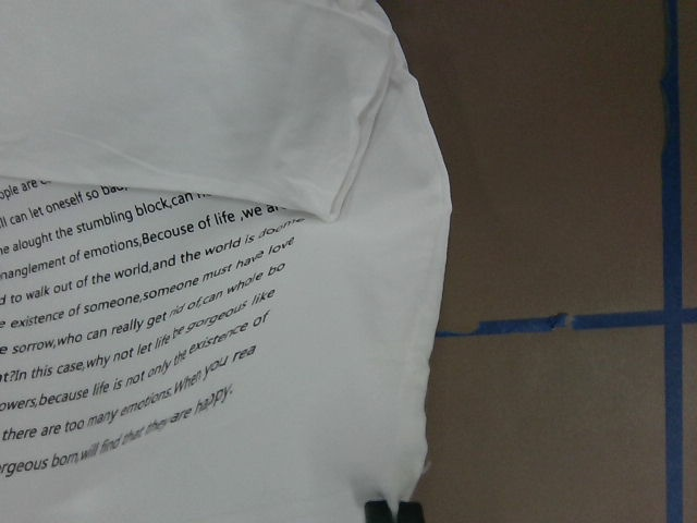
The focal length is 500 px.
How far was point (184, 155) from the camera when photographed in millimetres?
278

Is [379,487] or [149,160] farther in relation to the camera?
[149,160]

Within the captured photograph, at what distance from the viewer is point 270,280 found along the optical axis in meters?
0.258

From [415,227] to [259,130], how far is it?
0.326 ft

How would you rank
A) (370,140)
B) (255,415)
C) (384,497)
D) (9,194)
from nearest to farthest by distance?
(384,497) < (255,415) < (370,140) < (9,194)

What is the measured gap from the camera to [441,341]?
318mm

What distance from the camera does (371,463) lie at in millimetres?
209

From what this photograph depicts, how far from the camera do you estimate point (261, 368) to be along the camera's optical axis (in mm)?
247

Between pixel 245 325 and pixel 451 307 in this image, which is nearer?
pixel 245 325

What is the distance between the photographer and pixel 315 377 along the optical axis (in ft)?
0.791

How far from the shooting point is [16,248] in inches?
11.07

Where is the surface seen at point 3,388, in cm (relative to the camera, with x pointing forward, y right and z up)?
(27.3, -18.9, -7.0)

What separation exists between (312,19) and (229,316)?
0.171 meters

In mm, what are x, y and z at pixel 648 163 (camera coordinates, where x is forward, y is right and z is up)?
(287, 171, 55)

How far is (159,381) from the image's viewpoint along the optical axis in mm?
253

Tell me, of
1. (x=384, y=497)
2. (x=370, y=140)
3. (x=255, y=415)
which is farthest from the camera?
(x=370, y=140)

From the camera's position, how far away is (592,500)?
1.029 ft

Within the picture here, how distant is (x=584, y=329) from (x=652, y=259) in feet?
0.184

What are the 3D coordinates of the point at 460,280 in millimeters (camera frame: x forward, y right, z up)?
(325, 71, -13)

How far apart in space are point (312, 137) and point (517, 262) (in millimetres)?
149

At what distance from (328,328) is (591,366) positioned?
169 mm

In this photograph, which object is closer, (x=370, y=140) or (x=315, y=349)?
(x=315, y=349)

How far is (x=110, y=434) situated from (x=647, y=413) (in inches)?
11.87
